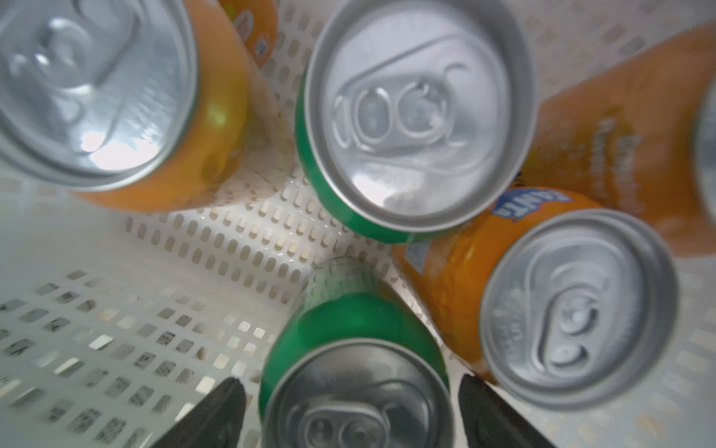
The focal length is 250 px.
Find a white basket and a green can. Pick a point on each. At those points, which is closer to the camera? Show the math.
White basket: pixel (150, 305), depth ~ 14.8 cm
Green can: pixel (354, 366), depth ~ 7.0 cm
Comparison: 7.0 < 14.8
Closer to the camera: green can
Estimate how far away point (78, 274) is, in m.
0.140
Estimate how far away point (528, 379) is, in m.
0.071
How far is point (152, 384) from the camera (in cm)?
11.5
